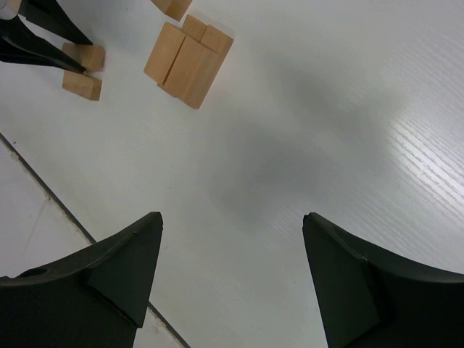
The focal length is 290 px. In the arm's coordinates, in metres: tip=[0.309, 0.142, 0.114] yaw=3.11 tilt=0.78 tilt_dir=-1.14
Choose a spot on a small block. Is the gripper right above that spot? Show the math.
Small block: at (171, 38)
Going straight down, the gripper lands at: (290, 178)
Error right in the image: about -0.101 m
Error up in the image: about 0.126 m
Image right, in the arm's axes = (cos(yaw), sin(yaw)) = (cos(3.11), sin(3.11)) = (-1.000, 0.032)
Image up, in the arm's axes = (-sin(yaw), cos(yaw)) = (-0.032, -1.000)
Move = error right * image right + error up * image up = -0.101 * (-1.000, 0.032) + 0.126 * (-0.032, -1.000) = (0.097, -0.129) m
Goal = tip + move = (0.309, 0.142) + (0.097, -0.129) = (0.406, 0.013) m
Distance to move = sqrt(0.097^2 + (-0.129)^2) = 0.161 m
Lined up (within 0.02 m)? 0.161 >= 0.02, so no
